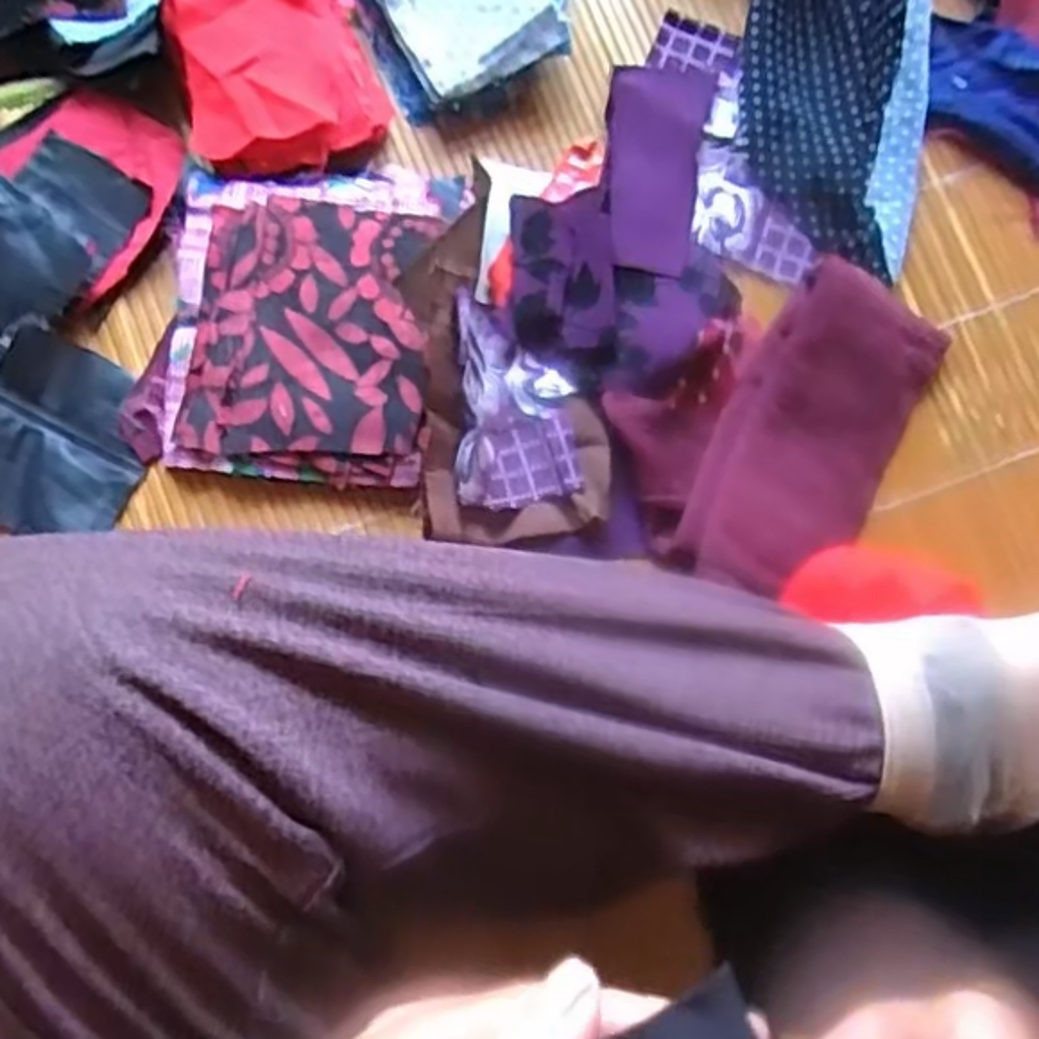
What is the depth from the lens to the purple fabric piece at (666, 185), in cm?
42.6
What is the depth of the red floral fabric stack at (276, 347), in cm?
39.6
